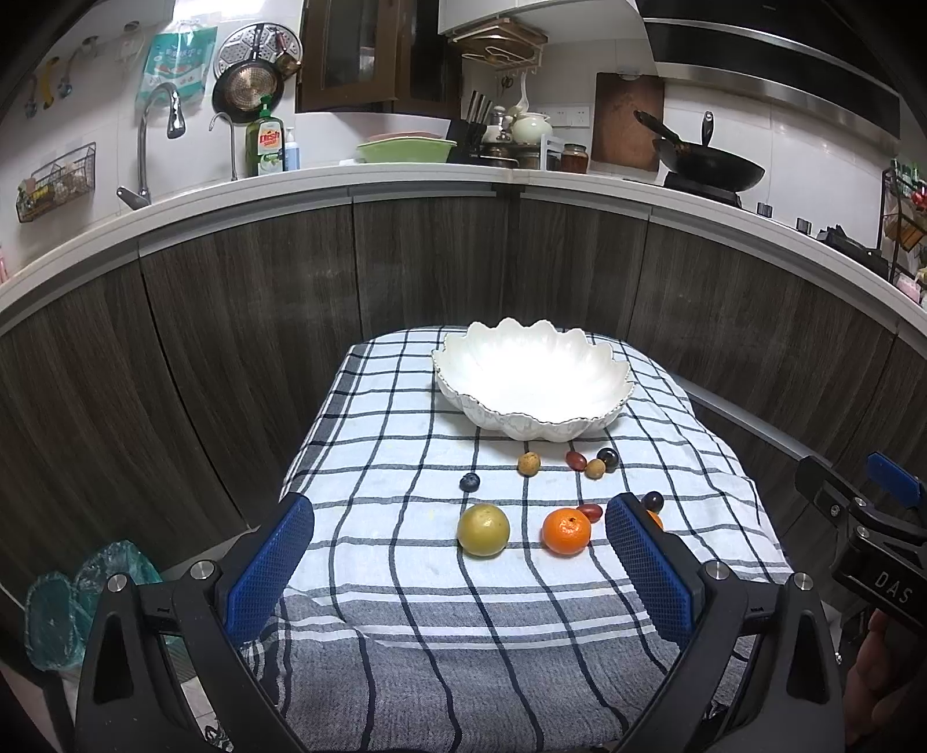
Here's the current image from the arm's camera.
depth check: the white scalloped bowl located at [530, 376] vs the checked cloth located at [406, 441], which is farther the white scalloped bowl
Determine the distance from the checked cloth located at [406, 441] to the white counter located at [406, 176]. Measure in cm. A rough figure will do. 51 centimeters
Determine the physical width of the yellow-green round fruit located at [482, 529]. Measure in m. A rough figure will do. 0.05 meters
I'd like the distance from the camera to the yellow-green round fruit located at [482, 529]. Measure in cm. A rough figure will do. 29 centimeters
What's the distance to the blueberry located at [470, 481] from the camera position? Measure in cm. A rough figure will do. 37 centimeters
